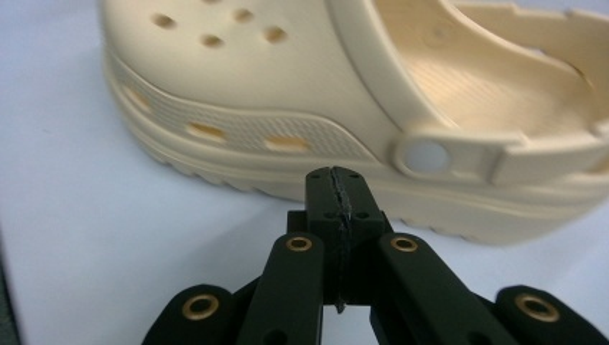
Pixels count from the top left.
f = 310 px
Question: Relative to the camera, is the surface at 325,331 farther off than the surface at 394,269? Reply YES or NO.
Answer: YES

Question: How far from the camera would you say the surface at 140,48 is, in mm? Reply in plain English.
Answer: 129 millimeters or so.

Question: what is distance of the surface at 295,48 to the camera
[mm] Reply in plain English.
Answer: I'd estimate 115 millimeters.

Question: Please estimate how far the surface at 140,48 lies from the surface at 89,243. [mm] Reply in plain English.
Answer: Best guess: 97 millimeters.

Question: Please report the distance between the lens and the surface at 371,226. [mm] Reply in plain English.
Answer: Maybe 78 millimeters.

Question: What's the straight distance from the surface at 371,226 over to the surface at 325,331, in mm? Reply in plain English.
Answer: Straight line: 86 millimeters.

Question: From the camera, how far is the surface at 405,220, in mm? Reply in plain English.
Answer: Roughly 156 millimeters from the viewpoint.

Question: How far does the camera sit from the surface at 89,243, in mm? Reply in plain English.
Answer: I'd estimate 152 millimeters.

